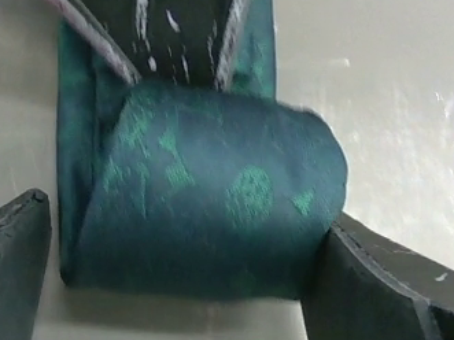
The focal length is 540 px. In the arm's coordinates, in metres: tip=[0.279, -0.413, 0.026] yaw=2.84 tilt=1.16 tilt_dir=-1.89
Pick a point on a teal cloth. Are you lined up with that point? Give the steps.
Teal cloth: at (200, 193)
Where the gripper would land if lowered vertically: (166, 202)
Offset right in the image ≈ 0.006 m
Offset up in the image ≈ -0.005 m
Image right, in the arm's axes = (cos(yaw), sin(yaw)) = (cos(2.84), sin(2.84)) = (-0.955, 0.297)
Image up, in the arm's axes = (-sin(yaw), cos(yaw)) = (-0.297, -0.955)
Move = offset right * image right + offset up * image up = 0.006 * (-0.955, 0.297) + (-0.005) * (-0.297, -0.955) = (-0.004, 0.007) m
New position = tip + move = (0.279, -0.413) + (-0.004, 0.007) = (0.275, -0.406) m
Distance to move = sqrt((-0.004)^2 + 0.007^2) = 0.008 m
Lined up (within 0.02 m)? 0.008 < 0.02, so yes
